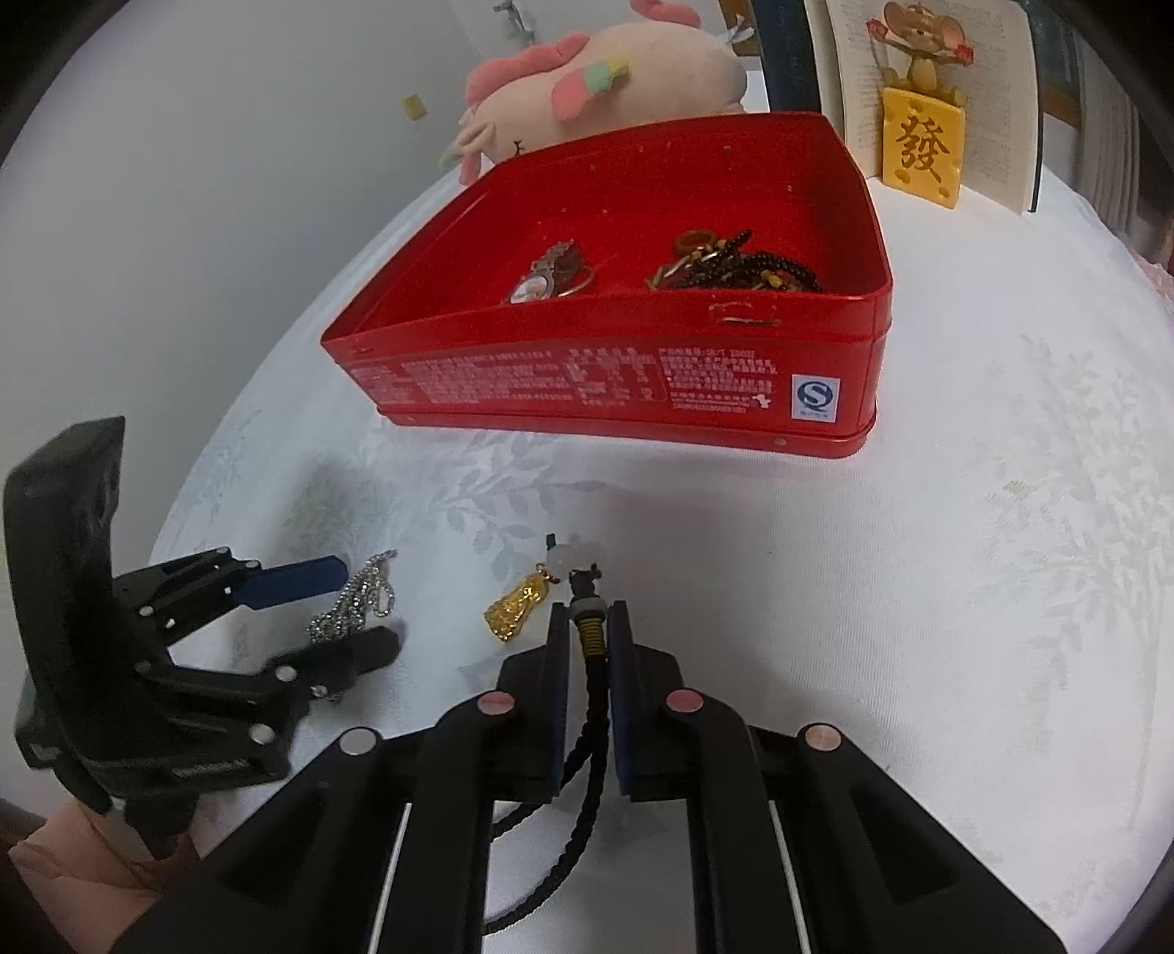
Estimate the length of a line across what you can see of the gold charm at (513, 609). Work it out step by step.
Physical span ~ 2.9 cm
Opposite edges: (491, 630), (551, 576)
Apparent span = sqrt((551 - 491)**2 + (630 - 576)**2) = 81 px
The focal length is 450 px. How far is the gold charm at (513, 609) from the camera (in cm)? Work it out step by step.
Depth = focal length * physical span / apparent span = 450 * 2.9 / 81 = 16.1 cm
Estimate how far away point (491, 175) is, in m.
0.28
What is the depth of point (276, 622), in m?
0.20
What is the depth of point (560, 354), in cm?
14.7
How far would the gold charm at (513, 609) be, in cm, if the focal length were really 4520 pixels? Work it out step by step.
Depth = focal length * physical span / apparent span = 4520 * 2.9 / 81 = 161.8 cm
